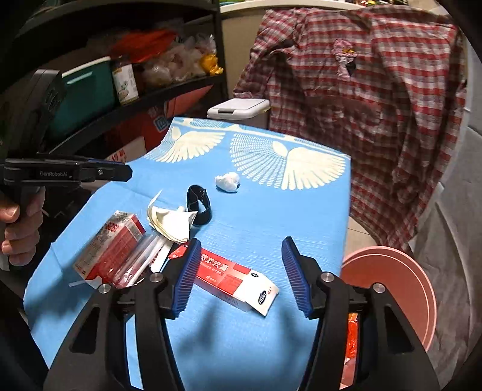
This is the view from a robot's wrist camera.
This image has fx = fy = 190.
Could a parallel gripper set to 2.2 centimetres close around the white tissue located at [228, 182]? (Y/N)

N

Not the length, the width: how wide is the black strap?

3.4 centimetres, roughly.

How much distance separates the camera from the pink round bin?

It's roughly 25.3 centimetres from the lens.

